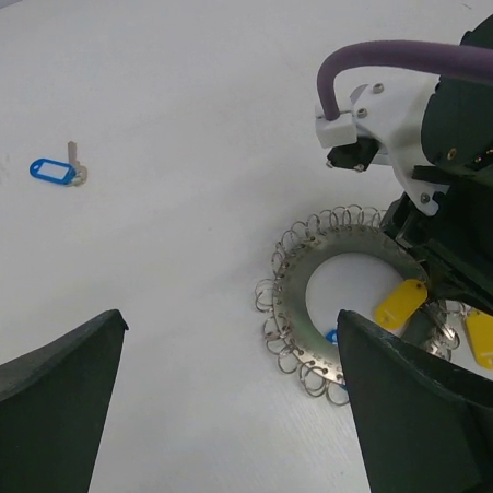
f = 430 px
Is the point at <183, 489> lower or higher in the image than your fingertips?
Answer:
lower
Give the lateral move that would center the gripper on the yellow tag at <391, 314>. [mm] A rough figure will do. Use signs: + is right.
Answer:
127
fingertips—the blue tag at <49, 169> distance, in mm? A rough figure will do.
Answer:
336
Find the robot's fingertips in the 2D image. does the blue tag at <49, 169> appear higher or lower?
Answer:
higher
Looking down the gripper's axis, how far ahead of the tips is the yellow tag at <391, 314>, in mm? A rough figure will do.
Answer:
106
